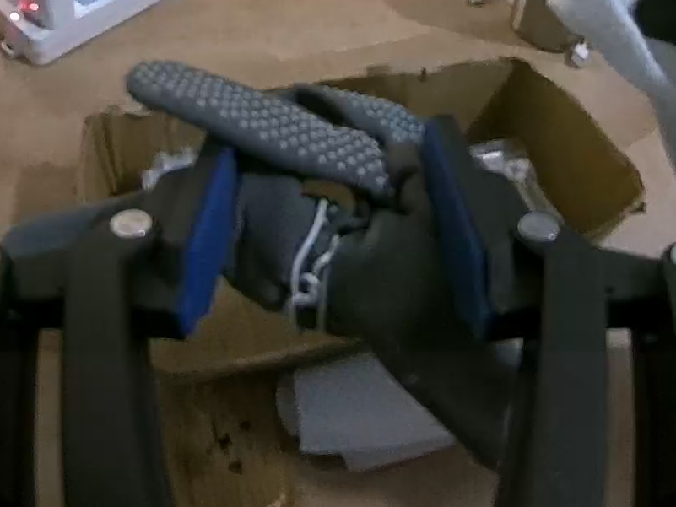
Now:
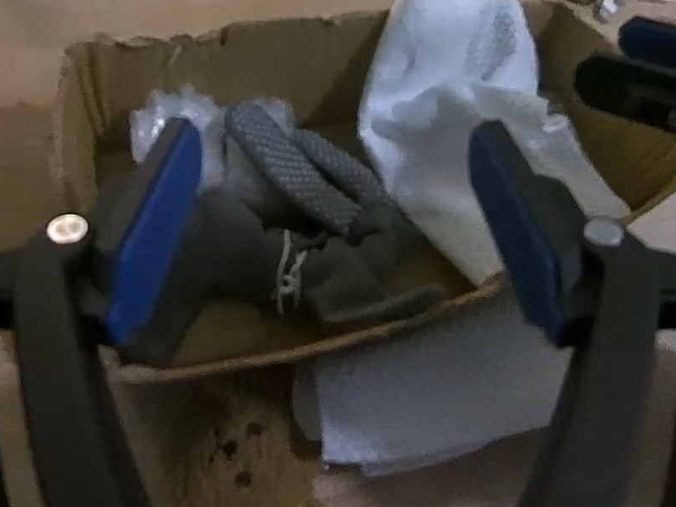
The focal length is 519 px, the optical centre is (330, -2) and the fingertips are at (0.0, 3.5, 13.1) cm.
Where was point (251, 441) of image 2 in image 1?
[241, 435]
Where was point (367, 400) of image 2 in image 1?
[340, 400]
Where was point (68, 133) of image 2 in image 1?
[89, 188]
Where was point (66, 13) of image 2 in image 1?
[80, 83]
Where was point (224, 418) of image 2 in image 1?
[219, 415]
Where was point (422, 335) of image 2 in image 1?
[388, 343]
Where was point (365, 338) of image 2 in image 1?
[338, 347]
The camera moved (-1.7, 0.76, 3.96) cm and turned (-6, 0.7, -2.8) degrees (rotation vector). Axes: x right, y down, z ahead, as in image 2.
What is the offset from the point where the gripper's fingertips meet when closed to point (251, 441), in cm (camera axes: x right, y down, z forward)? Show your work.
Same point in image 1: (241, 435)
Lens distortion: too large to triangulate
Estimated depth ≈ 11.5 cm
Right of the camera ≈ -2.5 cm
Down from the camera ≈ 13.7 cm
Offset = (right, down, depth) − fingertips = (-2.5, 13.7, 11.5) − (0.0, 3.5, 13.1) = (-2.5, 10.2, -1.6) cm
If I closed now, would that point be between the fingertips? no
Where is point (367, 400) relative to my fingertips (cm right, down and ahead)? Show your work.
Same point in image 1: (340, 400)
Lens distortion: too large to triangulate
Estimated depth ≈ 12.3 cm
Right of the camera ≈ 1.1 cm
Down from the camera ≈ 12.3 cm
Offset = (right, down, depth) − fingertips = (1.1, 12.3, 12.3) − (0.0, 3.5, 13.1) = (1.1, 8.8, -0.8) cm
If I closed now, would that point be between the fingertips? no
